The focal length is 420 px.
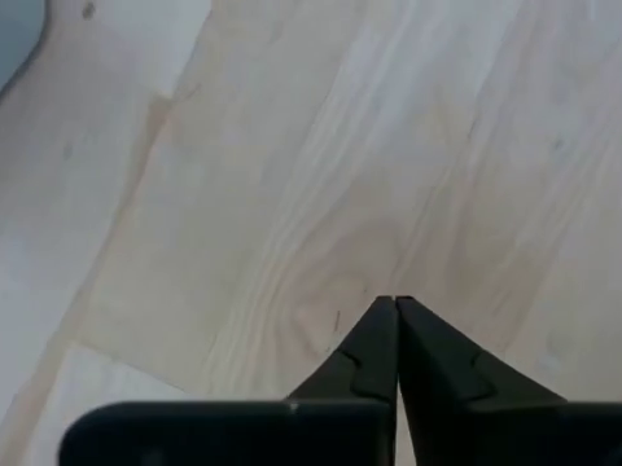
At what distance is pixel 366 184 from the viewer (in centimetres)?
14.1

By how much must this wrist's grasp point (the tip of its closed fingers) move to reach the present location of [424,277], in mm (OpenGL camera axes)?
(18, 5, -33)

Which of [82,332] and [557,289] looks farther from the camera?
[82,332]

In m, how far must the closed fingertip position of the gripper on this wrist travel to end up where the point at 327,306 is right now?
0.04

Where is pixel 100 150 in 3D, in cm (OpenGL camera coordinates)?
(-7.1, 2.8, -15.1)

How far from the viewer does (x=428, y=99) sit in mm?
137

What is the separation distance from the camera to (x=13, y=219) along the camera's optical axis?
15.6 centimetres

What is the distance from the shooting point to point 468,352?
70 millimetres

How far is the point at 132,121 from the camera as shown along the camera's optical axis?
0.15 meters

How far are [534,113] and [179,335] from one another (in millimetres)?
144

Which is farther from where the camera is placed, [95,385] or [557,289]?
[95,385]

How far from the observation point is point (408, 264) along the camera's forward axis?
5.56 inches

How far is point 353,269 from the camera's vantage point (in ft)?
0.47

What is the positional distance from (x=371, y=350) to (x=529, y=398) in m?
0.03

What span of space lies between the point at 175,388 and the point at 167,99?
101 millimetres

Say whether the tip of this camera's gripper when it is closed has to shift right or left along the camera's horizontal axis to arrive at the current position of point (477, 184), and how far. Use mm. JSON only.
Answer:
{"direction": "right", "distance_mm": 35}

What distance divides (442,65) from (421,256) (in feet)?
0.21

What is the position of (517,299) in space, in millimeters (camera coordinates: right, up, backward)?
(71, -23, -138)

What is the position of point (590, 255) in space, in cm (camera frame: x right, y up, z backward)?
(9.5, -0.8, -13.4)

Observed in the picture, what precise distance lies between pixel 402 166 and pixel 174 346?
101 millimetres

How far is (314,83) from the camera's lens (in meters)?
0.14

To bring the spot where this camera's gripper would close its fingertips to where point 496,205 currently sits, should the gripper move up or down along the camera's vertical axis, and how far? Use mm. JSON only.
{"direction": "up", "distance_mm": 30}

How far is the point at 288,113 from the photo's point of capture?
0.14 meters

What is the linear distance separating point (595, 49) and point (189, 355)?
173 millimetres
